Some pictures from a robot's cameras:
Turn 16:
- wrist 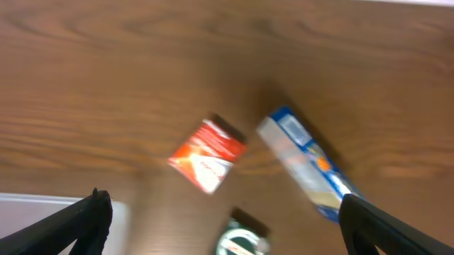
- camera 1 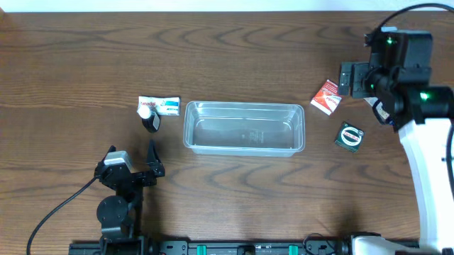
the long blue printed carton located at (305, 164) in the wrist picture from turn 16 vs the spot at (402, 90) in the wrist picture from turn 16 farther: The spot at (402, 90) in the wrist picture from turn 16.
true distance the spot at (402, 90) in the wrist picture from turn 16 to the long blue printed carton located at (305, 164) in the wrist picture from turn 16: 11.3 inches.
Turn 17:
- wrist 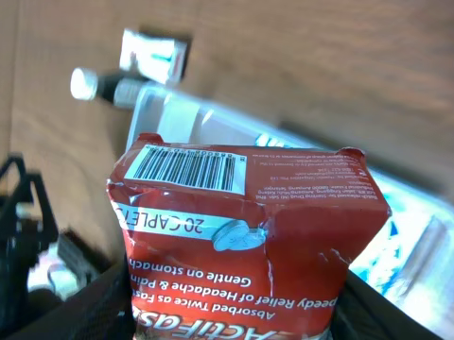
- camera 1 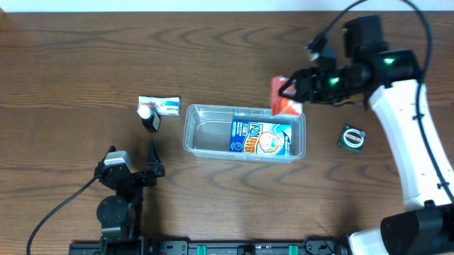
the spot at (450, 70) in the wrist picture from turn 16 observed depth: 17.1 inches.
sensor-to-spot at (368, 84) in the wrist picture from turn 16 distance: 16.2 inches.
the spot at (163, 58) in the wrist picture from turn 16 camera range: 15.3 inches.
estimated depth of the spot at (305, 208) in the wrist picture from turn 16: 13.6 inches.
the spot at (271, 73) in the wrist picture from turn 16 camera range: 15.7 inches.
